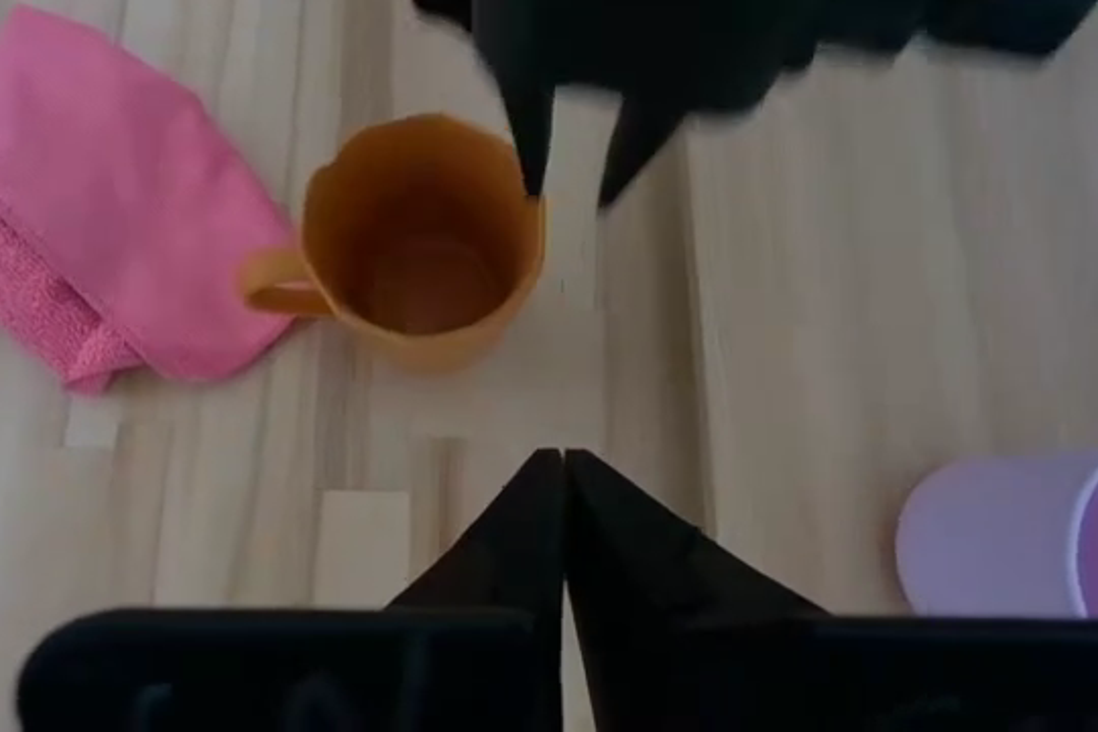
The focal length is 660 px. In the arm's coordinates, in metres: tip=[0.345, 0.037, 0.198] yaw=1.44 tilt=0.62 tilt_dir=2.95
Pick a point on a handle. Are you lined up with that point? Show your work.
Handle: pixel (275, 285)
Where the gripper would land, going straight down: (514, 532)
Gap right in the image ≈ -0.097 m
Gap up in the image ≈ 0.091 m
Image right, in the arm's axes = (cos(yaw), sin(yaw)) = (cos(1.44), sin(1.44)) = (0.130, 0.991)
Image up, in the arm's axes = (-sin(yaw), cos(yaw)) = (-0.991, 0.130)
Move = gap right × image right + gap up × image up = -0.097 × (0.130, 0.991) + 0.091 × (-0.991, 0.130) = (-0.103, -0.084) m
New position = tip + move = (0.345, 0.037) + (-0.103, -0.084) = (0.242, -0.047) m
Length of the move = √((-0.103)² + (-0.084)²) = 0.133 m
Lined up (within 0.02 m)? 0.133 ≥ 0.02, so no
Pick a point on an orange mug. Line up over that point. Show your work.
Orange mug: pixel (415, 261)
Where the gripper would land, going straight down: (514, 532)
Gap right in the image ≈ -0.050 m
Gap up in the image ≈ 0.135 m
Image right, in the arm's axes = (cos(yaw), sin(yaw)) = (cos(1.44), sin(1.44)) = (0.130, 0.991)
Image up, in the arm's axes = (-sin(yaw), cos(yaw)) = (-0.991, 0.130)
Move = gap right × image right + gap up × image up = -0.050 × (0.130, 0.991) + 0.135 × (-0.991, 0.130) = (-0.140, -0.032) m
New position = tip + move = (0.345, 0.037) + (-0.140, -0.032) = (0.205, 0.005) m
Length of the move = √((-0.140)² + (-0.032)²) = 0.144 m
Already lined up (within 0.02 m)? 0.144 ≥ 0.02, so no
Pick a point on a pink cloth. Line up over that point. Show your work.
Pink cloth: pixel (82, 214)
Where the gripper would land, going straight down: (514, 532)
Gap right in the image ≈ -0.198 m
Gap up in the image ≈ 0.138 m
Image right, in the arm's axes = (cos(yaw), sin(yaw)) = (cos(1.44), sin(1.44)) = (0.130, 0.991)
Image up, in the arm's axes = (-sin(yaw), cos(yaw)) = (-0.991, 0.130)
Move = gap right × image right + gap up × image up = -0.198 × (0.130, 0.991) + 0.138 × (-0.991, 0.130) = (-0.162, -0.178) m
New position = tip + move = (0.345, 0.037) + (-0.162, -0.178) = (0.183, -0.141) m
Length of the move = √((-0.162)² + (-0.178)²) = 0.241 m
Already lined up (within 0.02 m)? 0.241 ≥ 0.02, so no
